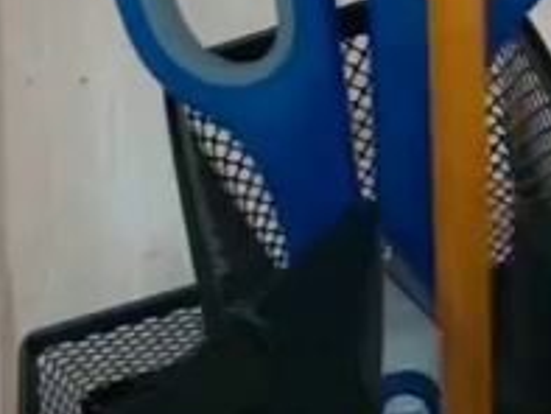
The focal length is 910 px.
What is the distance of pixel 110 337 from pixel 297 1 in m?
0.095

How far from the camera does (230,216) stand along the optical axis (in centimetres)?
14.3

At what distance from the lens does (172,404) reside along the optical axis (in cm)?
6.5

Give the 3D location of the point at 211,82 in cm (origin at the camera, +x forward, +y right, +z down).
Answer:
(13.0, -0.9, -1.8)

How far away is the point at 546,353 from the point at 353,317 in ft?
0.081

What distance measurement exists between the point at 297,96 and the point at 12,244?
0.150 metres

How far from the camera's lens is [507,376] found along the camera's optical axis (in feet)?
0.339

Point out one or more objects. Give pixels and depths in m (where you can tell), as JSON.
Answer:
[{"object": "orange pencil", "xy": [457, 18], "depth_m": 0.096}, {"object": "black mesh organizer", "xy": [144, 351]}]

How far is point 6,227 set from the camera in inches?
10.28

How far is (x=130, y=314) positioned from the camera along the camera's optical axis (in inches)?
7.61

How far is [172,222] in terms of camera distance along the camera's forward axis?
0.248 metres

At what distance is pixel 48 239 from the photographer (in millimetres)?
256

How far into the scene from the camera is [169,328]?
195 mm

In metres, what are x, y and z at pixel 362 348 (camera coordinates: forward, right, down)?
(0.074, 0.007, 0.011)
